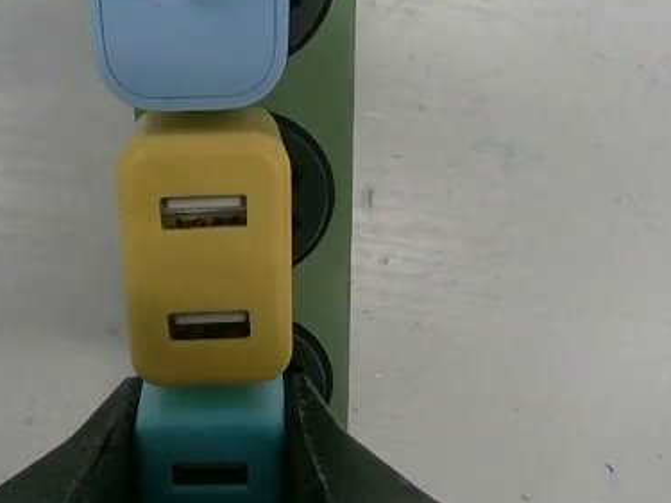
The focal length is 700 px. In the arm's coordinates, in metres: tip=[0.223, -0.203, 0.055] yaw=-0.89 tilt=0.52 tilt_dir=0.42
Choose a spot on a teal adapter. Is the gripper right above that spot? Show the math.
Teal adapter: pixel (208, 443)
Where the gripper would land: (219, 386)
Offset right in the picture ≈ -0.006 m
Offset up in the picture ≈ 0.011 m (measured in the arm's xy plane; from this camera angle, the point appears below the landing spot)
Picture right, in the arm's axes = (cos(yaw), sin(yaw)) = (cos(-0.89), sin(-0.89)) = (0.629, -0.777)
Picture up, in the arm's axes = (-sin(yaw), cos(yaw)) = (0.777, 0.629)
Move = offset right × picture right + offset up × picture up = -0.006 × (0.629, -0.777) + 0.011 × (0.777, 0.629) = (0.005, 0.012) m
Goal = tip + move = (0.223, -0.203) + (0.005, 0.012) = (0.228, -0.191) m
Distance to move = √(0.005² + 0.012²) = 0.013 m
Lined up (within 0.02 m)? 0.013 < 0.02, so yes
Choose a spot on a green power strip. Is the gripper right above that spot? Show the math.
Green power strip: pixel (312, 95)
Where the gripper would land: (219, 386)
Offset right in the picture ≈ 0.019 m
Offset up in the picture ≈ 0.059 m
Picture right, in the arm's axes = (cos(yaw), sin(yaw)) = (cos(-0.89), sin(-0.89)) = (0.629, -0.777)
Picture up, in the arm's axes = (-sin(yaw), cos(yaw)) = (0.777, 0.629)
Move = offset right × picture right + offset up × picture up = 0.019 × (0.629, -0.777) + 0.059 × (0.777, 0.629) = (0.058, 0.022) m
Goal = tip + move = (0.223, -0.203) + (0.058, 0.022) = (0.281, -0.181) m
Distance to move = √(0.058² + 0.022²) = 0.062 m
Lined up (within 0.02 m)? 0.062 ≥ 0.02, so no
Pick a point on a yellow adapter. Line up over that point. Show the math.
Yellow adapter: pixel (201, 176)
Where the gripper would land: (219, 386)
Offset right in the picture ≈ -0.006 m
Offset up in the picture ≈ 0.053 m
Picture right, in the arm's axes = (cos(yaw), sin(yaw)) = (cos(-0.89), sin(-0.89)) = (0.629, -0.777)
Picture up, in the arm's axes = (-sin(yaw), cos(yaw)) = (0.777, 0.629)
Move = offset right × picture right + offset up × picture up = -0.006 × (0.629, -0.777) + 0.053 × (0.777, 0.629) = (0.037, 0.038) m
Goal = tip + move = (0.223, -0.203) + (0.037, 0.038) = (0.260, -0.165) m
Distance to move = √(0.037² + 0.038²) = 0.053 m
Lined up already (within 0.02 m)? 0.053 ≥ 0.02, so no
